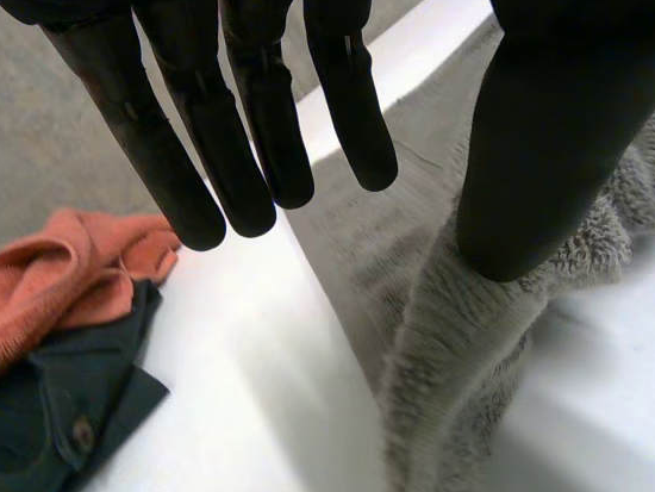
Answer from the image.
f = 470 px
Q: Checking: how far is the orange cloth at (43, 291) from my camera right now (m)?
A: 0.285 m.
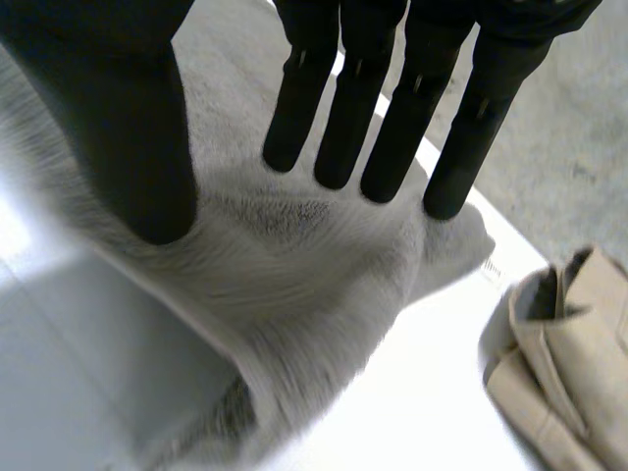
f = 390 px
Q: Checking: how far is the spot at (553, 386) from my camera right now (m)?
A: 0.189 m.
